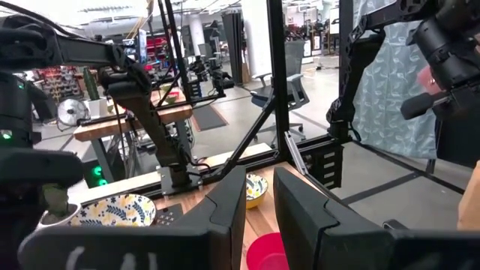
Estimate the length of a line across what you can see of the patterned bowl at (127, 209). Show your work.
Actual span ≈ 10.5 cm
Opposite edges: (82, 209), (155, 210)
Apparent span = √((155 − 82)² + (210 − 209)²) = 73 px
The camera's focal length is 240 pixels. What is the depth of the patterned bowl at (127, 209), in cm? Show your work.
Depth = focal length × actual span ÷ apparent span = 240 × 10.5 ÷ 73 = 34.5 cm
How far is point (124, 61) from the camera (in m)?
0.473
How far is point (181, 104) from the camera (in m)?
2.023
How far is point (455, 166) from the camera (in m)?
1.925
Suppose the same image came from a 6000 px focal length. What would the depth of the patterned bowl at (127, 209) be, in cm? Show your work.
Depth = focal length × actual span ÷ apparent span = 6000 × 10.5 ÷ 73 = 863.0 cm
